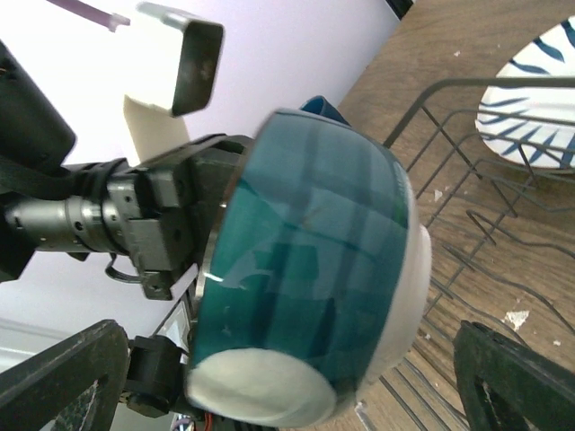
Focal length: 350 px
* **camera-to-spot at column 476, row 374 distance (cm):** 8.3
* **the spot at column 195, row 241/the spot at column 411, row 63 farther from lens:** spot at column 411, row 63
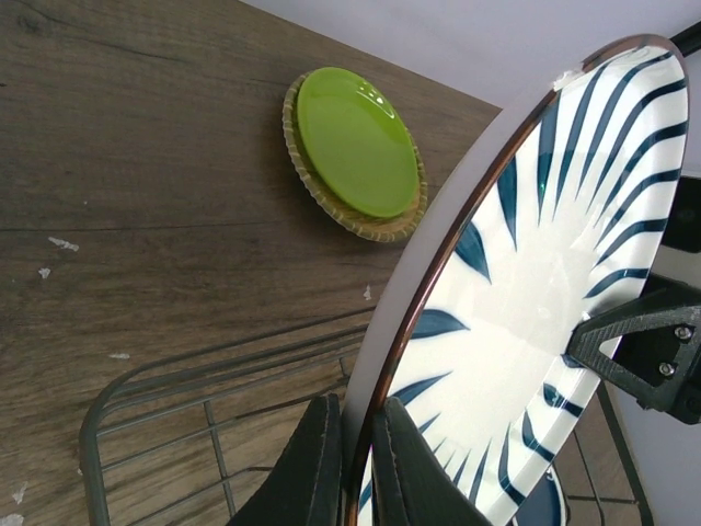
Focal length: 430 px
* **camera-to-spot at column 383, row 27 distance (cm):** 48.1
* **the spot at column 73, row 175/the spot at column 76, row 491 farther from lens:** spot at column 73, row 175
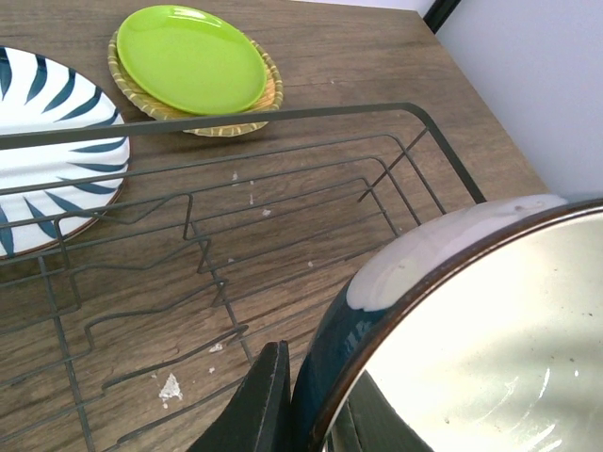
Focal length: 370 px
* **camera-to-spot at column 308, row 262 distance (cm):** 35.5
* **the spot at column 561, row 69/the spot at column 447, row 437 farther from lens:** spot at column 561, row 69
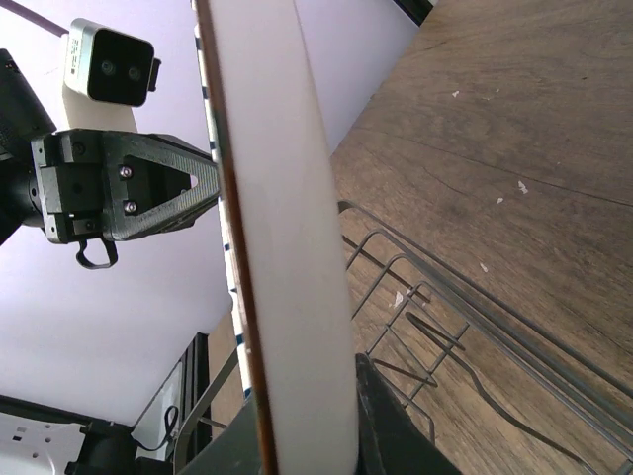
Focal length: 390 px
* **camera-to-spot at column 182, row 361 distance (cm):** 77.7
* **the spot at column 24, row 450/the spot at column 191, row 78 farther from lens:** spot at column 191, row 78
